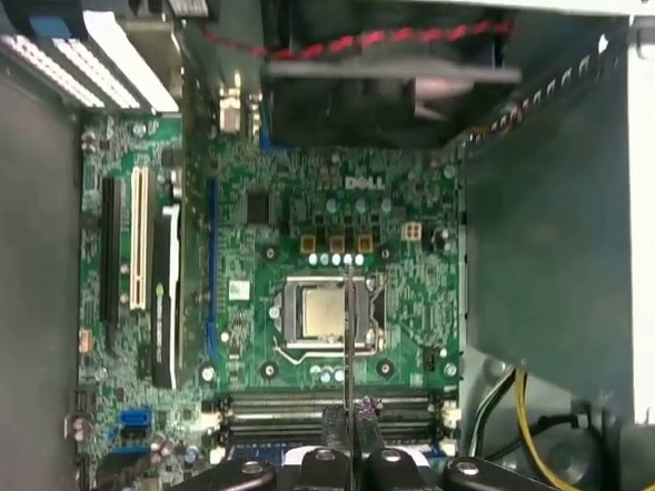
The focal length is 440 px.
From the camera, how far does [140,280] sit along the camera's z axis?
26.4 centimetres

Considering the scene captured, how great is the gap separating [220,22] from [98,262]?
0.18 meters

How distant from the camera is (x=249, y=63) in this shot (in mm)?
218

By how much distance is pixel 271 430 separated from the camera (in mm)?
276

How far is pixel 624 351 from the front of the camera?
0.518 feet

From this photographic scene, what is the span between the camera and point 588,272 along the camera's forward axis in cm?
17.8

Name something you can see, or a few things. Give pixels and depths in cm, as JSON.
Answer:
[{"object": "motherboard", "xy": [413, 302], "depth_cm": 29.2}]

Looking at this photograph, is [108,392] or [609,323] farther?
[108,392]

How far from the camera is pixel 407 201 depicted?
0.29 meters

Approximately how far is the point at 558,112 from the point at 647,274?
83 mm

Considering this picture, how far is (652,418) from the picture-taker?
0.499 feet

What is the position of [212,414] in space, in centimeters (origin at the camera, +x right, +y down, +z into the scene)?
(-6.9, 10.2, 26.0)

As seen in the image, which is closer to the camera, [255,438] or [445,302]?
[255,438]

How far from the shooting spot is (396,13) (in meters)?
0.14

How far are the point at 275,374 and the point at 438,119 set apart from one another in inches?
7.15

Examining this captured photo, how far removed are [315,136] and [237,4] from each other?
8.6cm

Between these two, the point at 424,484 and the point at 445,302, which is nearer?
the point at 424,484

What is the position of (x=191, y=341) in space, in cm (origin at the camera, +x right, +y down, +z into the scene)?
(-7.0, 4.9, 22.4)
